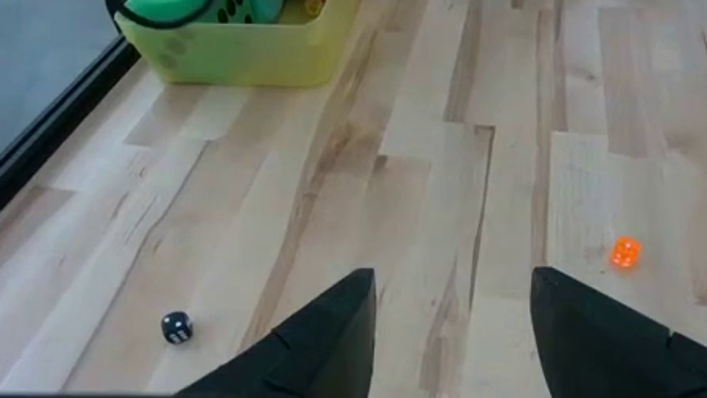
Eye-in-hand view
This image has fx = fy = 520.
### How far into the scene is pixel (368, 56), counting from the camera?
The distance between the lens and pixel (368, 56) is 49.1 cm.

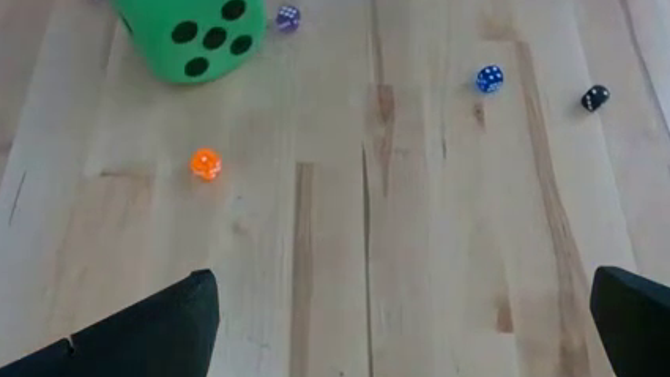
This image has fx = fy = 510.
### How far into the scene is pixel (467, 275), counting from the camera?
The distance between the lens and pixel (467, 275) is 30.8 cm.

